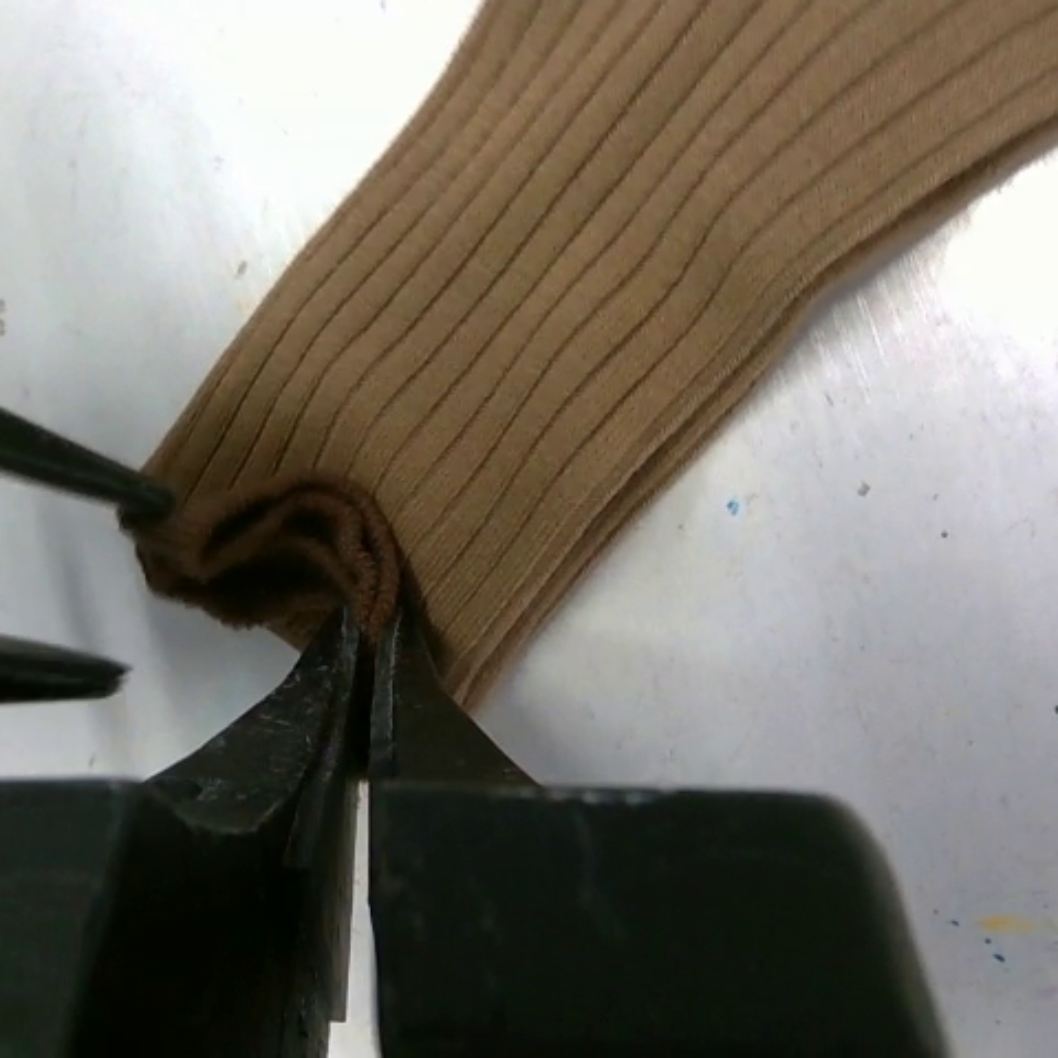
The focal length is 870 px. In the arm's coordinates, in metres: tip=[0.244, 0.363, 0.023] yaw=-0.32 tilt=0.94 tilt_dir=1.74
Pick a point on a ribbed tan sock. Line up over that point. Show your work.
Ribbed tan sock: pixel (631, 186)
Going straight down, the gripper lands at: (413, 620)
Offset right in the image ~ 0.041 m
Offset up in the image ~ 0.071 m
Image right, in the arm's axes = (cos(yaw), sin(yaw)) = (cos(-0.32), sin(-0.32)) = (0.949, -0.315)
Image up, in the arm's axes = (-sin(yaw), cos(yaw)) = (0.315, 0.949)
Move = offset right * image right + offset up * image up = 0.041 * (0.949, -0.315) + 0.071 * (0.315, 0.949) = (0.061, 0.054) m
Target = tip + move = (0.244, 0.363) + (0.061, 0.054) = (0.305, 0.417) m
Distance to move = sqrt(0.061**2 + 0.054**2) = 0.081 m
Lined up before the move (within 0.02 m)? 0.081 >= 0.02, so no
